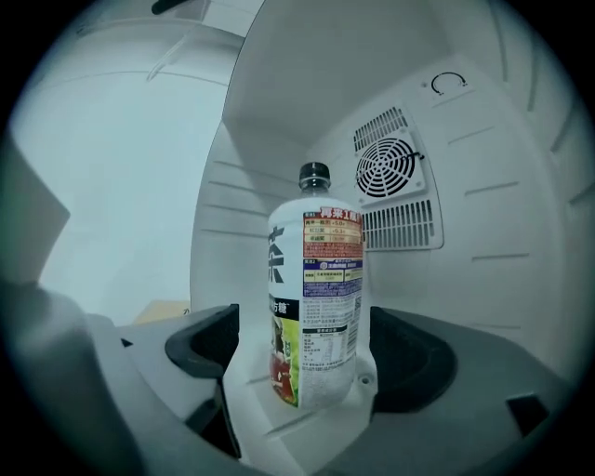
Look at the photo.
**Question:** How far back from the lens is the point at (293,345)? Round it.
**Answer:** Its depth is about 9 cm.

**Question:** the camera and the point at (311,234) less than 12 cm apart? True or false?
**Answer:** true

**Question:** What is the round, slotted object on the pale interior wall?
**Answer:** A fan grille

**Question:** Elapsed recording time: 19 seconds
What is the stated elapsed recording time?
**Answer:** 19 seconds

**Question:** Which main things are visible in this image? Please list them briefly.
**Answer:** Bottle, vent grille, gripper jaws, pale compartment

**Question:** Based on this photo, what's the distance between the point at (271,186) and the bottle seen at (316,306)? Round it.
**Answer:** approx 23 cm

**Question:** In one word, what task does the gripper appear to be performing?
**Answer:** Grasping

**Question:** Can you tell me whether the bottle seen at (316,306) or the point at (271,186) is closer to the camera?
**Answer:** The closer one is the bottle seen at (316,306).

